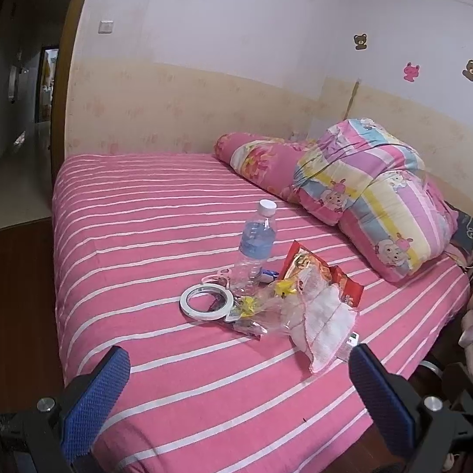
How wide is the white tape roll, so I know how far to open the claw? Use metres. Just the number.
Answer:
0.103
